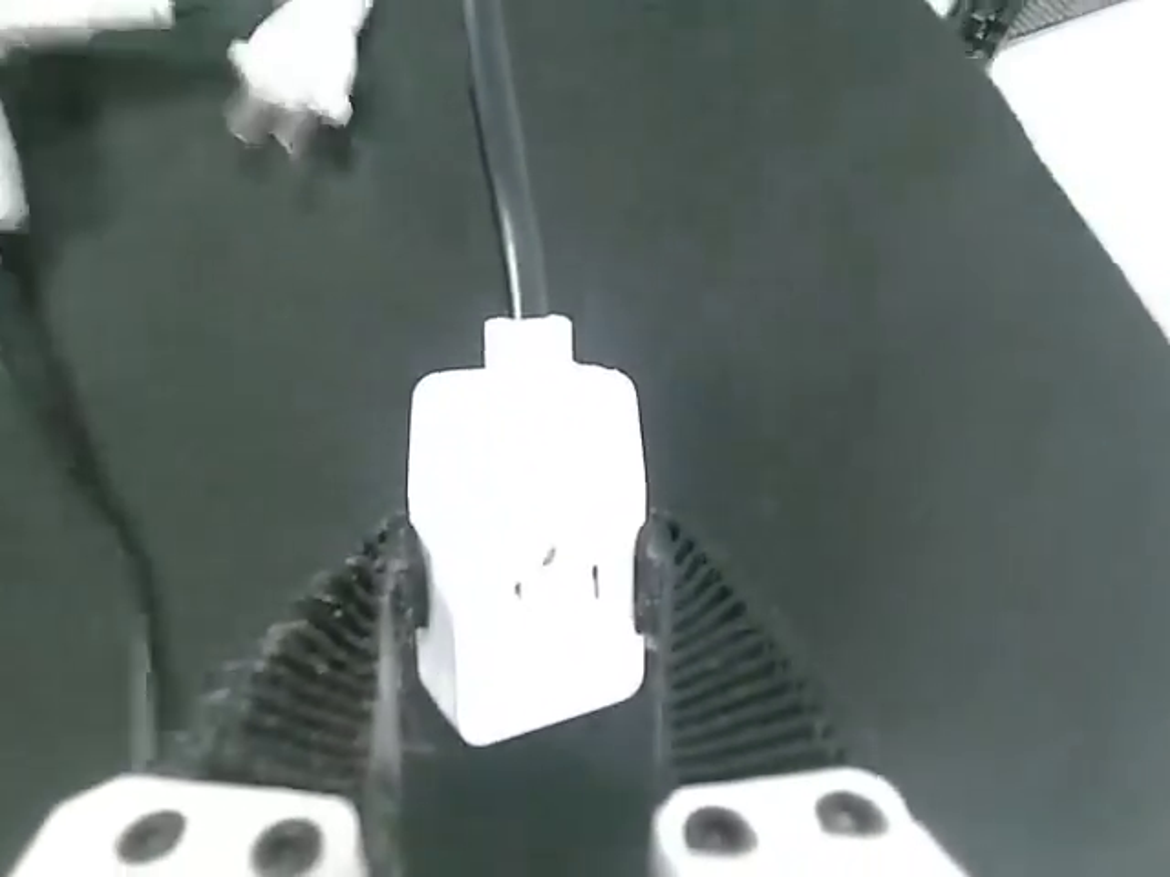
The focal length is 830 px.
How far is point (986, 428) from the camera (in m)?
0.291
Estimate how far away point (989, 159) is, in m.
0.282
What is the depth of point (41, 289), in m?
0.185
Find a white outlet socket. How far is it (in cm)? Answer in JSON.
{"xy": [527, 466], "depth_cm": 12.2}
